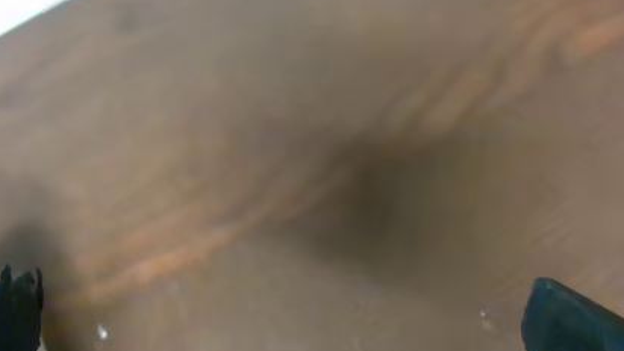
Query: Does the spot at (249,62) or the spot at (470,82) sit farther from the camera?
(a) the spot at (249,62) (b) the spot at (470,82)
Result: a
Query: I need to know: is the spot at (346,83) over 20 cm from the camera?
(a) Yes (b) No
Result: a
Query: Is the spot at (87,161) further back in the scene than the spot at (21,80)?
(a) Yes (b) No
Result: b
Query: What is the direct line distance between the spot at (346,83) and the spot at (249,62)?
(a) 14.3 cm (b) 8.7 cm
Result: b
